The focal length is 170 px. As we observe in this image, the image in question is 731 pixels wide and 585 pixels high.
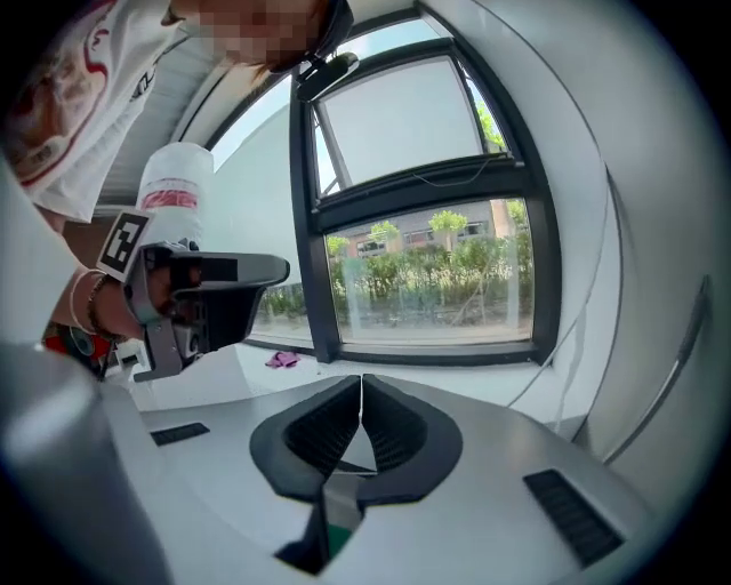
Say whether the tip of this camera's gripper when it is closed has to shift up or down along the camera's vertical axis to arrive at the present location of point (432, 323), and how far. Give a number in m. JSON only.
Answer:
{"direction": "down", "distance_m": 0.106}

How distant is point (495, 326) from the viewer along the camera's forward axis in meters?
0.613

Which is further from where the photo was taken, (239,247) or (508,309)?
(239,247)

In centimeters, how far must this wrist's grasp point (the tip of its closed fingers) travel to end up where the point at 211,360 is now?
57.3

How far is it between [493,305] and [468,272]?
6.86 inches

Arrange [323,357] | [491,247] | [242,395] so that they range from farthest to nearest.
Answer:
[323,357] > [491,247] > [242,395]

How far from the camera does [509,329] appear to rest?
23.12 inches

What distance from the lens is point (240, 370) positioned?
48.4 centimetres

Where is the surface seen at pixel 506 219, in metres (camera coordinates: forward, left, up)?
(0.537, -0.549, 0.263)

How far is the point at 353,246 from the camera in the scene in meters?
0.789

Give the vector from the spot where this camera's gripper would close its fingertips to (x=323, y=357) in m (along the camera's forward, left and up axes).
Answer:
(0.669, 0.190, -0.278)

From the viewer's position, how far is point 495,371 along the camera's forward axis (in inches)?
19.20

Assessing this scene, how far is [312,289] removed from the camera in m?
0.746

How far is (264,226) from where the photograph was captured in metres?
0.966

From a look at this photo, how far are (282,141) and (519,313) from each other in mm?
1558

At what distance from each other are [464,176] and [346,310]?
2.474ft

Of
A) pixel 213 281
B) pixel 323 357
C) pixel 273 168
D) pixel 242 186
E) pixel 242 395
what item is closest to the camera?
pixel 213 281

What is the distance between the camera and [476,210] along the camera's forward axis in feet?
1.891

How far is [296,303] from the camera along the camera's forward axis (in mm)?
964

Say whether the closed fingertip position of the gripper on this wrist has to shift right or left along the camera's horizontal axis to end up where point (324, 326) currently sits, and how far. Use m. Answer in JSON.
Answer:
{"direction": "left", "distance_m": 0.179}

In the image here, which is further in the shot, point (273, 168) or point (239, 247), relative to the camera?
point (239, 247)

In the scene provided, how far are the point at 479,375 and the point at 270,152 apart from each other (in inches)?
63.50

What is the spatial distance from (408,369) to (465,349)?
241mm

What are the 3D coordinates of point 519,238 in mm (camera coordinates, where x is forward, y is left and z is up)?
(528, -598, 192)

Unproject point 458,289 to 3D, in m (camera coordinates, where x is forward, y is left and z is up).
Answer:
(0.657, -0.381, -0.009)

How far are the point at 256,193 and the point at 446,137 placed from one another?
3.803 ft

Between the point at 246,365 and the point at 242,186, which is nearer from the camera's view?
the point at 246,365
